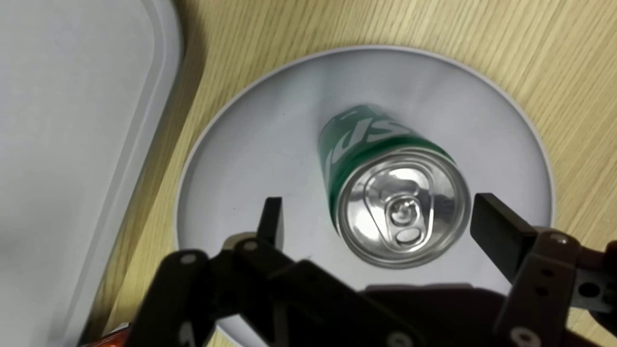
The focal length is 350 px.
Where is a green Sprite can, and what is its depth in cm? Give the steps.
Position in the image: (399, 199)
Opposite edges: (330, 214), (448, 155)
Size in pixels = sqrt((448 - 330)^2 + (214 - 155)^2) = 132 px
Physical size: about 5.1 cm
Distance = focal length * physical size / size in pixels = 350 * 5.1 / 132 = 13.5 cm
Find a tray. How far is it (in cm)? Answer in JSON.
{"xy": [90, 54], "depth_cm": 21.6}
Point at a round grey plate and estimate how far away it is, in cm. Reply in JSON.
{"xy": [253, 162], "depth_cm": 24.0}
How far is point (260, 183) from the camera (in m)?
0.25
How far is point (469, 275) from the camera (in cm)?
27.3
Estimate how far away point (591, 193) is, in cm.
25.5
